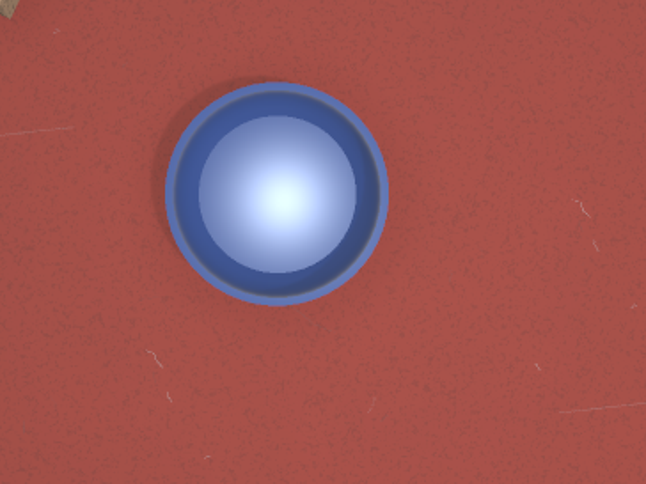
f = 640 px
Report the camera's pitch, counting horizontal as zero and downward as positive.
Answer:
85°
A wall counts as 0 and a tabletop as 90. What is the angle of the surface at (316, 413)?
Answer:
90°
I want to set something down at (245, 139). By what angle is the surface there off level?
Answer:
0°
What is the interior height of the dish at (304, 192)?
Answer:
2.2 centimetres
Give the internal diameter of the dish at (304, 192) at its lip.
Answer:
13.0 centimetres
